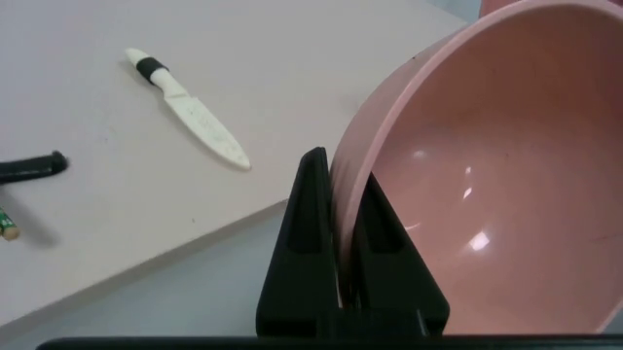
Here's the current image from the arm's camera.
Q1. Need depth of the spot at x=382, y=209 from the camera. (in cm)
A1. 9.2 cm

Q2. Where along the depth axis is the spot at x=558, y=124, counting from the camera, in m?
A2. 0.143 m

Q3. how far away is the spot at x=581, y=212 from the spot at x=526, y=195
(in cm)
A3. 2.3 cm

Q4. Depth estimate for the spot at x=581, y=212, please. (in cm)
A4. 15.0 cm

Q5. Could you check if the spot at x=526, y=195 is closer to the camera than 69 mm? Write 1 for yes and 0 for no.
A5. 0

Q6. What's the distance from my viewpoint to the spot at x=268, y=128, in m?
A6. 0.307 m

